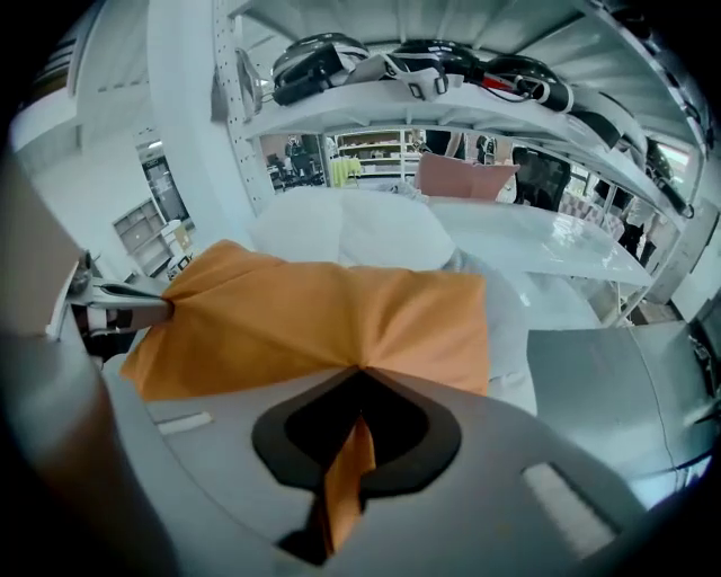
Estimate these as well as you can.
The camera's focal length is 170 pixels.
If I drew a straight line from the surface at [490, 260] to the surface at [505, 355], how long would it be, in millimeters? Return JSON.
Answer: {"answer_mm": 311}
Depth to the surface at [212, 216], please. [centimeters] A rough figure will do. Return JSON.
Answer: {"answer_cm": 39}
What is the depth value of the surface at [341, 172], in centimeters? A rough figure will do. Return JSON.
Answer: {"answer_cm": 328}
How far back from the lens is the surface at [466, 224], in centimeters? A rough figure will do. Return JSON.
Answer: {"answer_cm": 58}
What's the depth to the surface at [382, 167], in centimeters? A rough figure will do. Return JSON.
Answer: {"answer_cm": 378}
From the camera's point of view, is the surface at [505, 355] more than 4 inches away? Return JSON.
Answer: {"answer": true}
